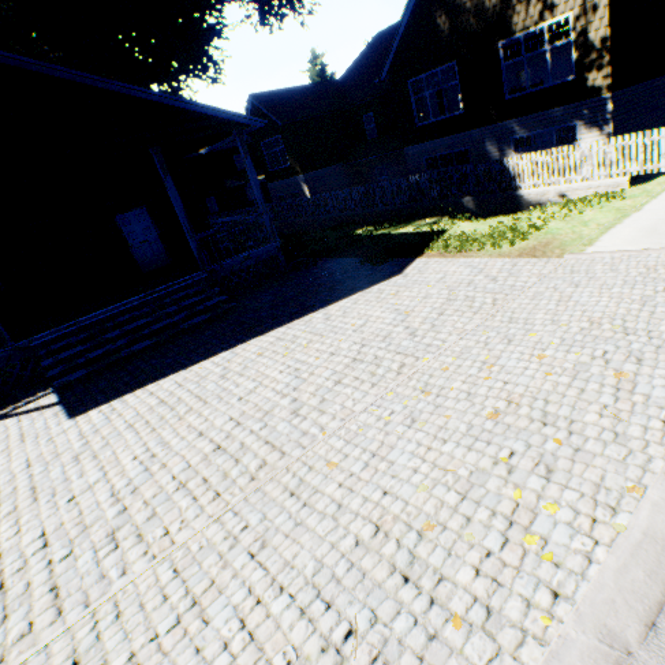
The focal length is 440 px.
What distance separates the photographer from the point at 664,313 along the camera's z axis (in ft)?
18.1

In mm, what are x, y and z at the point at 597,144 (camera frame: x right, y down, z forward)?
(8697, -6161, 13781)

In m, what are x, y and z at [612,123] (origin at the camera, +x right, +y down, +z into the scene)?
(10.17, -7.56, 15.22)

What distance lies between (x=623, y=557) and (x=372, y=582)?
1.81 metres

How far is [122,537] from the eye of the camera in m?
4.86

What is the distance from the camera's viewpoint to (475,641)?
272 cm

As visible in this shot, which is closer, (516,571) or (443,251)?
(516,571)

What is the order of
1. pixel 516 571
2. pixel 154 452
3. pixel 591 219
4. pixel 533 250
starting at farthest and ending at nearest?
pixel 591 219, pixel 533 250, pixel 154 452, pixel 516 571

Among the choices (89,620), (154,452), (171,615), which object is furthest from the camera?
(154,452)

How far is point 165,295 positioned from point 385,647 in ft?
37.5

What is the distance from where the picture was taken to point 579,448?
3858mm

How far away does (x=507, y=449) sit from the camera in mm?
4111

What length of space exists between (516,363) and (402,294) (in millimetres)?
4264

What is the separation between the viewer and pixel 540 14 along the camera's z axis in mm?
15544

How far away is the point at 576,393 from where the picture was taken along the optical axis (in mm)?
4542

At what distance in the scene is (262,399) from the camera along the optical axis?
6.86 meters

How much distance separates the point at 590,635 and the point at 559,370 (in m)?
3.08

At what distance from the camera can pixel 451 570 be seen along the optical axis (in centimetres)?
320

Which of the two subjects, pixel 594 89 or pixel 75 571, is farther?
pixel 594 89

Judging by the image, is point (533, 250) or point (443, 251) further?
point (443, 251)

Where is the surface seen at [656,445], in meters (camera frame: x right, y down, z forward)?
(2.86, 1.00, 3.63)

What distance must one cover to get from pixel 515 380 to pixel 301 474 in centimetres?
277

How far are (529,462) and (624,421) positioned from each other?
1.06 m
